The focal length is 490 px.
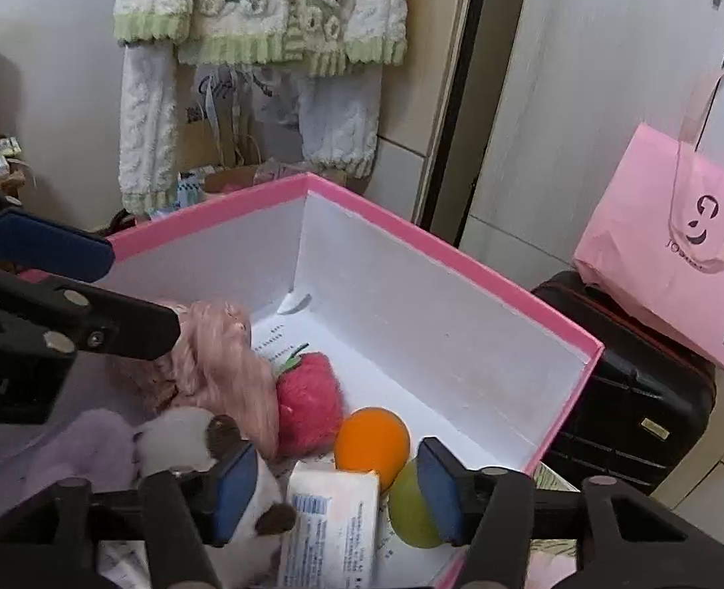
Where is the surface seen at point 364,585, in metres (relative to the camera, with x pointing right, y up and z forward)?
(0.002, -0.122, 0.184)

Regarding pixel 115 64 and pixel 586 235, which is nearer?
pixel 586 235

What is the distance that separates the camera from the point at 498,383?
0.26 metres

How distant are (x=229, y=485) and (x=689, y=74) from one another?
0.83 meters

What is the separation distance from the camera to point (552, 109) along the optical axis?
76.5 centimetres

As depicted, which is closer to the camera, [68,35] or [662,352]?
[662,352]

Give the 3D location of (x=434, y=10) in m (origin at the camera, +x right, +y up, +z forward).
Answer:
(0.157, 0.596, 0.911)

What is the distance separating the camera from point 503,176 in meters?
0.87

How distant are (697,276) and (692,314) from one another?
0.06 m

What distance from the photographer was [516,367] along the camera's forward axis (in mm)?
253

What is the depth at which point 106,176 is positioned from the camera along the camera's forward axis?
1.33 meters

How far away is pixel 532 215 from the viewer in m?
0.86

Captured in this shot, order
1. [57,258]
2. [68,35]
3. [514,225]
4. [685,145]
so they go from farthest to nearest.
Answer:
[68,35] > [514,225] > [685,145] > [57,258]

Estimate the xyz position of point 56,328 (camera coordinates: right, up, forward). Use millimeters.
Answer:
(-69, -6, 97)

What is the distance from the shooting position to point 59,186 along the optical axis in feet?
4.01

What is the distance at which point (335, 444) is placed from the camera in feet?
0.84

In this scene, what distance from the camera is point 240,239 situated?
0.29 meters

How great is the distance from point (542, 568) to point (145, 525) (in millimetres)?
238

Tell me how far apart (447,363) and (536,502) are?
20.4 cm

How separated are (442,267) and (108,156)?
136.7 centimetres

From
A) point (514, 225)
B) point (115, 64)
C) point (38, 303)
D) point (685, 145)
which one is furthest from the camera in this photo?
point (115, 64)

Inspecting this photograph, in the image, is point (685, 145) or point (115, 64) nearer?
point (685, 145)

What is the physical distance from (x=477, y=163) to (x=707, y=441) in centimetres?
72.7
